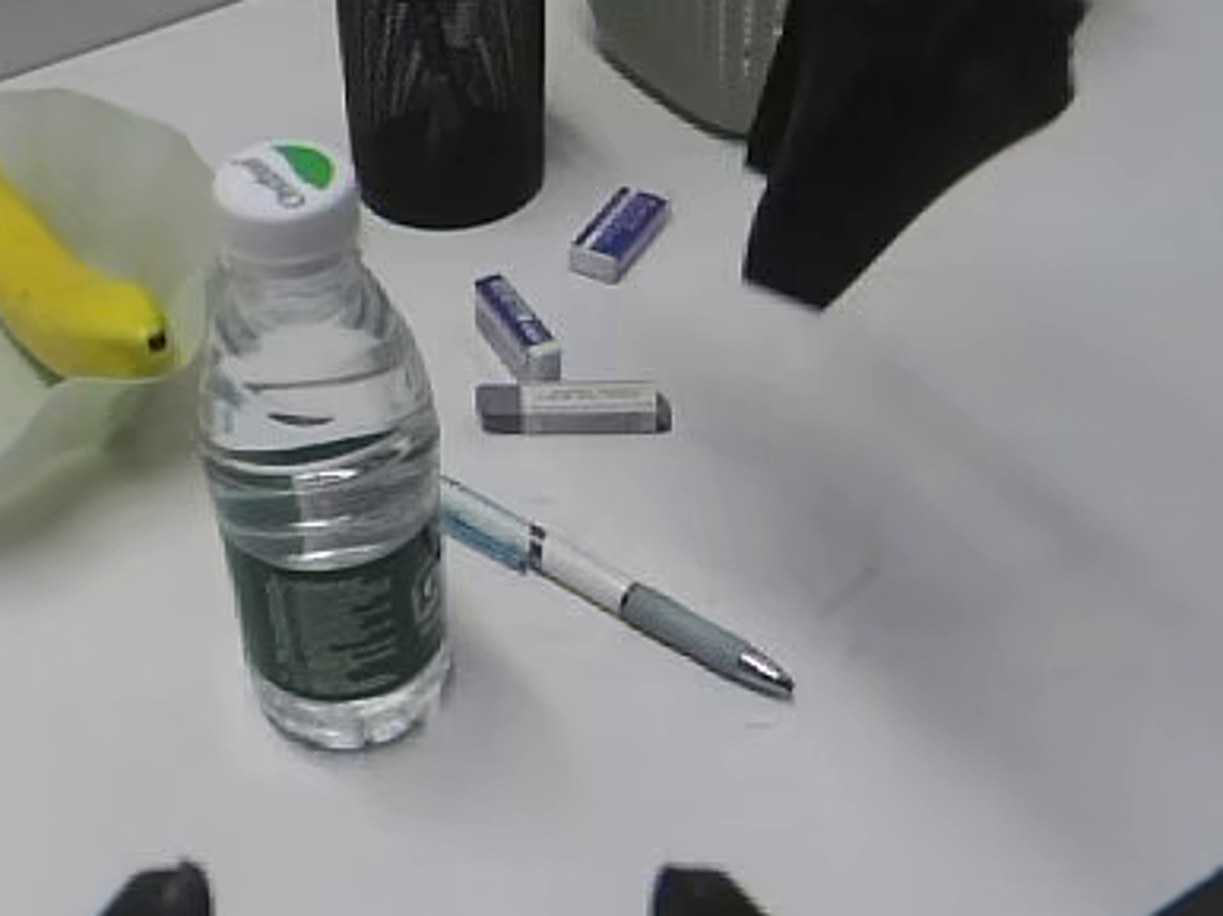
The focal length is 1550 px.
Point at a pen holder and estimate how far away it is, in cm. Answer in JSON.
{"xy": [448, 68], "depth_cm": 55.8}
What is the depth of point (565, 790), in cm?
42.3
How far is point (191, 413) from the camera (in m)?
0.539
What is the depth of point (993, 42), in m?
0.296
